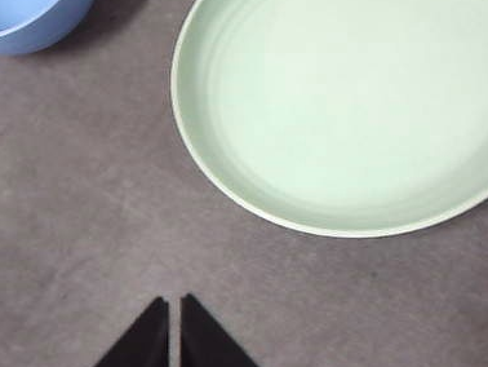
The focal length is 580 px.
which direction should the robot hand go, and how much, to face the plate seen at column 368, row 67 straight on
right 11.2 centimetres / up 0.9 centimetres
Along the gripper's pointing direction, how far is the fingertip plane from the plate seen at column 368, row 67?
22.9 centimetres
